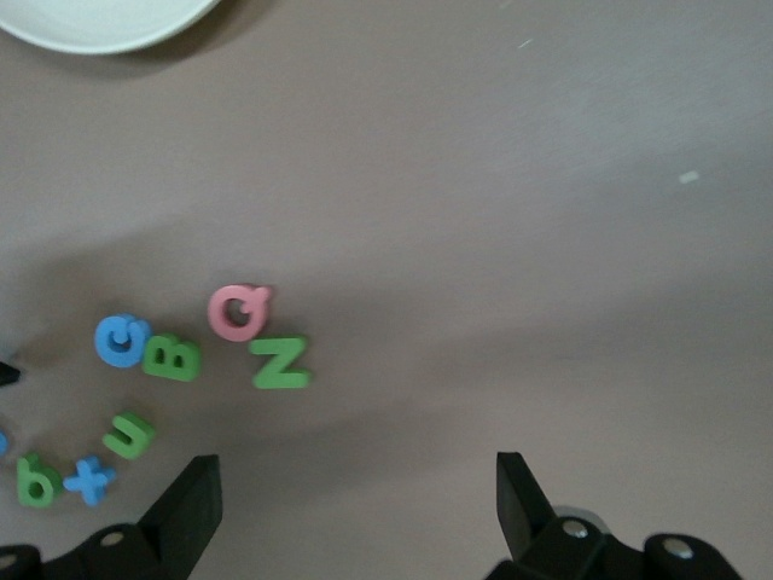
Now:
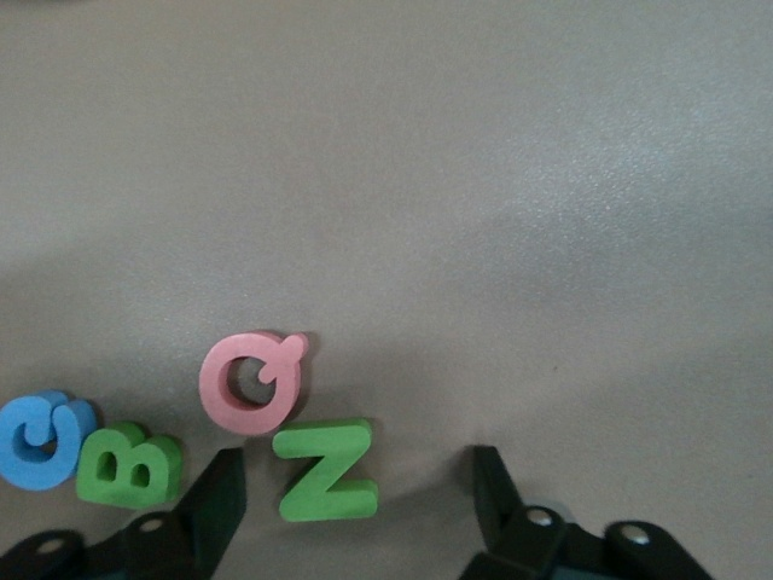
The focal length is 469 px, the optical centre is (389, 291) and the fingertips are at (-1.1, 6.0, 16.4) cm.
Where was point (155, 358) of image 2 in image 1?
[184, 296]
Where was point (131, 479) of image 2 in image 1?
[173, 363]
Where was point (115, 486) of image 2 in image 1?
[164, 366]
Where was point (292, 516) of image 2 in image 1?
[259, 384]
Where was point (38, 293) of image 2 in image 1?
[115, 258]
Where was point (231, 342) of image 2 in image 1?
[226, 290]
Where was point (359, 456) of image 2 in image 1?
[297, 355]
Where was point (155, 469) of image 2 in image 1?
[186, 358]
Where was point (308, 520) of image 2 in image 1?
[268, 387]
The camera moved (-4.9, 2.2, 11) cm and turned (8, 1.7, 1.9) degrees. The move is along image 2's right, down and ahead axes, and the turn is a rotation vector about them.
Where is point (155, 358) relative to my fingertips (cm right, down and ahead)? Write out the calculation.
Same point in image 1: (184, 296)
Lens distortion: small, but the shift is too small to rely on once the turn is undone
Depth ≈ 15.7 cm
Right of the camera = (x - centre x) · depth / focal length = (155 - 389) · 15.7 / 469 = -7.8 cm
Down from the camera = (y - centre y) · depth / focal length = (358 - 291) · 15.7 / 469 = 2.2 cm
Offset = (right, down, depth) - fingertips = (-7.8, 2.2, 15.7) - (-1.1, 6.0, 16.4) = (-6.7, -3.8, -0.7) cm
Would closing now pinch that exact spot? no
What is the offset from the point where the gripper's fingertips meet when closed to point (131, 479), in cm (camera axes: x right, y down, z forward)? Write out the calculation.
Same point in image 1: (173, 363)
Lens distortion: small, but the shift is too small to rely on once the turn is undone
Depth ≈ 15.0 cm
Right of the camera ≈ -8.4 cm
Down from the camera ≈ 6.1 cm
Offset = (right, down, depth) - fingertips = (-8.4, 6.1, 15.0) - (-1.1, 6.0, 16.4) = (-7.3, 0.1, -1.4) cm
Would closing now pinch that exact spot? no
